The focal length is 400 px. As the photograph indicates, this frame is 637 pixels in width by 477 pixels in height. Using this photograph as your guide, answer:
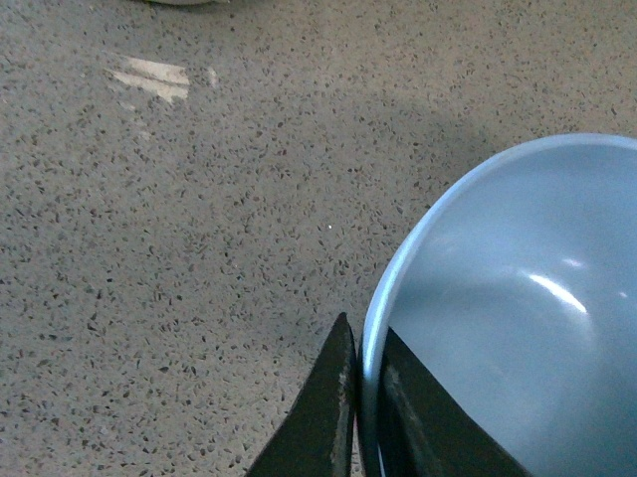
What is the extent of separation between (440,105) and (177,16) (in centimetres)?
13.8

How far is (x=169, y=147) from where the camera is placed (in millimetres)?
176

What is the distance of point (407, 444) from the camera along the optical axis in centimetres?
6.3

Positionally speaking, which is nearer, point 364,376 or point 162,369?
point 364,376

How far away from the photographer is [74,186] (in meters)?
0.167

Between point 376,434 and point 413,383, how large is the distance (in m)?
0.015

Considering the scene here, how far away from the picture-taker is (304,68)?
0.643 feet

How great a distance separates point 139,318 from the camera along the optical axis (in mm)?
156

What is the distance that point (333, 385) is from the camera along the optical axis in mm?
73

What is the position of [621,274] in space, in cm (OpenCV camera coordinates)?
(10.2, 1.0, 13.2)

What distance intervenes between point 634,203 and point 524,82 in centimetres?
11.7

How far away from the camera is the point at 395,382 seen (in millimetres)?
74

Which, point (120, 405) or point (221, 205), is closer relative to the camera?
point (120, 405)

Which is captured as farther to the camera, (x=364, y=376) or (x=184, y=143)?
(x=184, y=143)

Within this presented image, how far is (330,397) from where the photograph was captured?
0.070 metres

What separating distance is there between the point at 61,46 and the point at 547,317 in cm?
23.7

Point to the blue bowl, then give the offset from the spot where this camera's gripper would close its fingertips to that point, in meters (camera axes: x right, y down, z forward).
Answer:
[517,319], offset (0.060, 0.005, 0.035)

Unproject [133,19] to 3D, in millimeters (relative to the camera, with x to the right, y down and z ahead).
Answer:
(-90, -110, 192)
